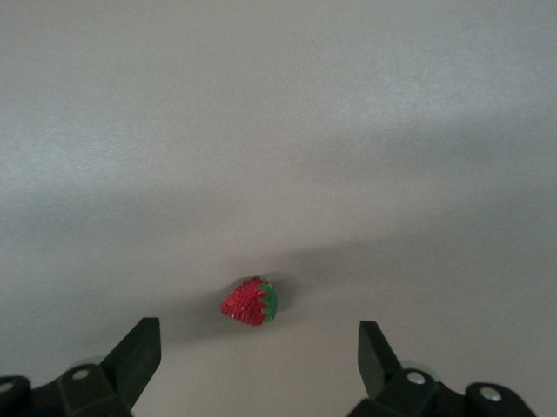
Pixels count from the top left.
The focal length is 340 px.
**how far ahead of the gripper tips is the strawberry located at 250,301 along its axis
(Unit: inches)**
1.8

